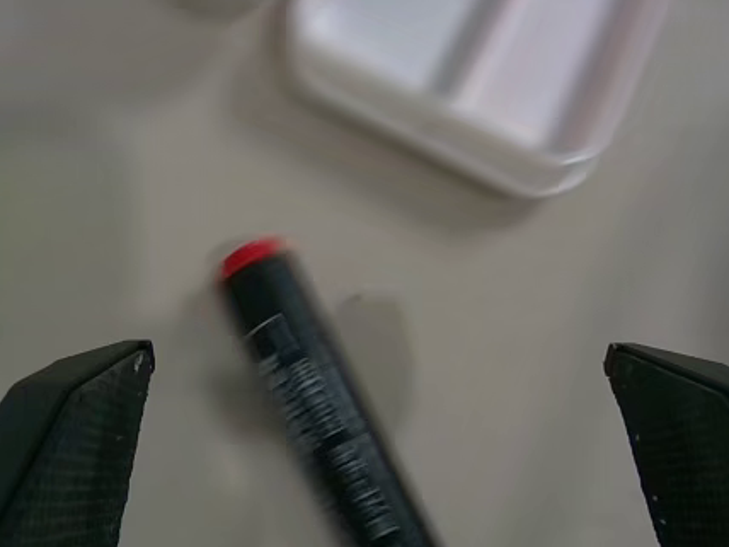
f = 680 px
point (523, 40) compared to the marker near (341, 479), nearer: the marker near (341, 479)
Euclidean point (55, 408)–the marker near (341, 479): 74 millimeters
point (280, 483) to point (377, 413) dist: 25 millimeters
